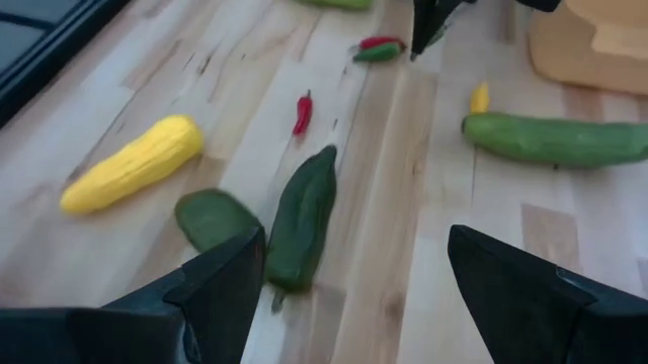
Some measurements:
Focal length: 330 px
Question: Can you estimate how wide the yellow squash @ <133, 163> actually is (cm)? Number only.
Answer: 3.4

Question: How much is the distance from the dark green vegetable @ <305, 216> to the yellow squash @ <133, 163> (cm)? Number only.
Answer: 14.6

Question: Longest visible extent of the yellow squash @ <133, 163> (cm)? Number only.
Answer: 11.9

